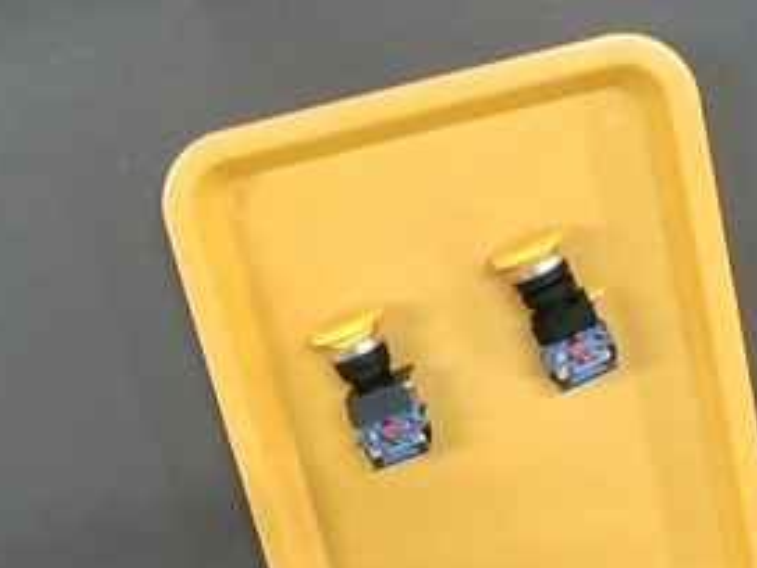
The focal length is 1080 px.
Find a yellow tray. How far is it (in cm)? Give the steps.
Location: (574, 544)
Edges: (234, 456), (737, 335)
Size in the image = √((737 - 234)² + (456 - 335)²) = 517 px
Physical size ≈ 26.2 cm
Distance from the camera = focal length × physical size / size in the image = 1080 × 26.2 / 517 = 54.7 cm
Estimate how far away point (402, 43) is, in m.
0.53
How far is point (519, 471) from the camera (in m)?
0.58
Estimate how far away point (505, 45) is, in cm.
52.8
